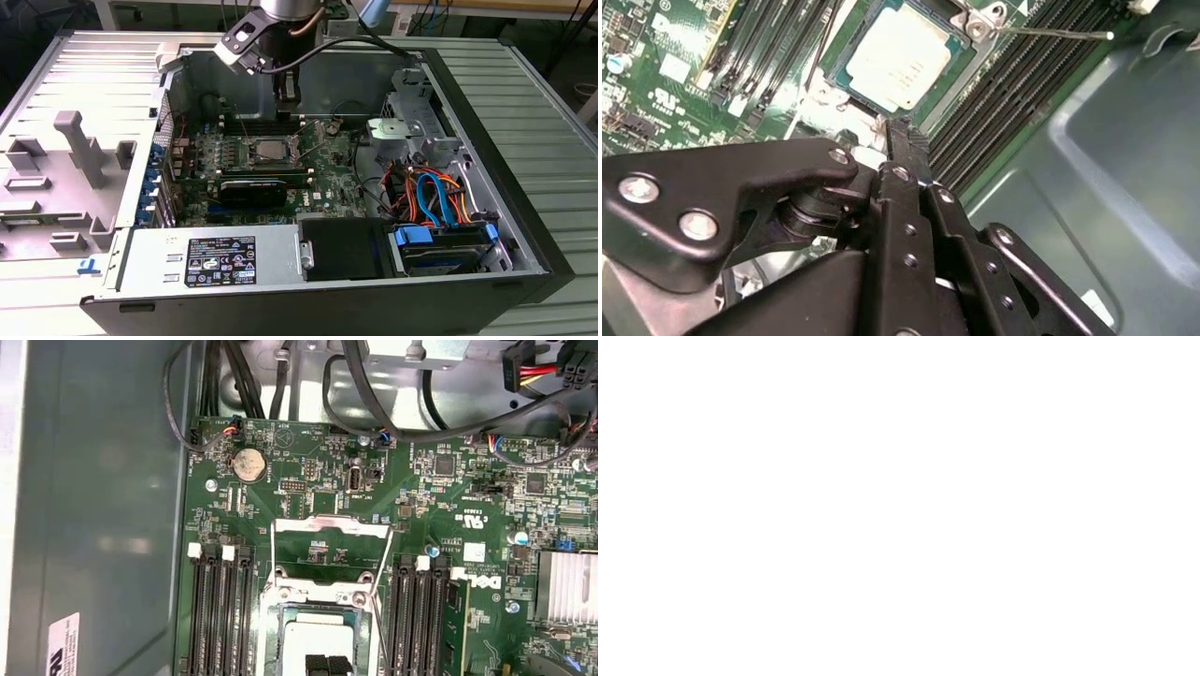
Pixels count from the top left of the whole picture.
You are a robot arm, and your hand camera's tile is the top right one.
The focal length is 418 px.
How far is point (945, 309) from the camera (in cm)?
8.8
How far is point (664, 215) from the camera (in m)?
0.068
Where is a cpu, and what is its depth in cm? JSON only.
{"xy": [901, 59], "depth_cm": 20.8}
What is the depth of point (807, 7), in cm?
20.1
